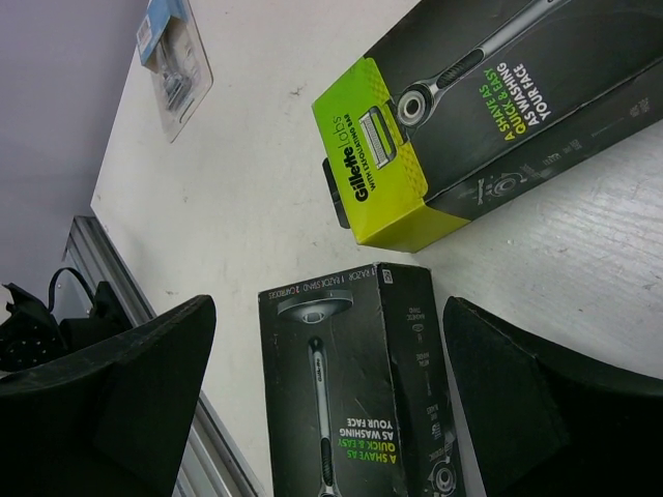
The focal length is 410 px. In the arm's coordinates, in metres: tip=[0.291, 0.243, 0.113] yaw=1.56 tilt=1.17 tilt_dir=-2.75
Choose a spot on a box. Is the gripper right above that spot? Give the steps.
Box: at (482, 97)
Where the gripper would land: (457, 301)
Error right in the picture ≈ 0.041 m
Error up in the picture ≈ 0.085 m
Picture right, in the arm's axes = (cos(yaw), sin(yaw)) = (cos(1.56), sin(1.56)) = (0.011, 1.000)
Picture up, in the arm's axes = (-sin(yaw), cos(yaw)) = (-1.000, 0.011)
Move = error right × picture right + error up × picture up = 0.041 × (0.011, 1.000) + 0.085 × (-1.000, 0.011) = (-0.085, 0.042) m
New position = tip + move = (0.291, 0.243) + (-0.085, 0.042) = (0.206, 0.285) m
Length of the move = √((-0.085)² + 0.042²) = 0.095 m
Lined up (within 0.02 m)? 0.095 ≥ 0.02, so no
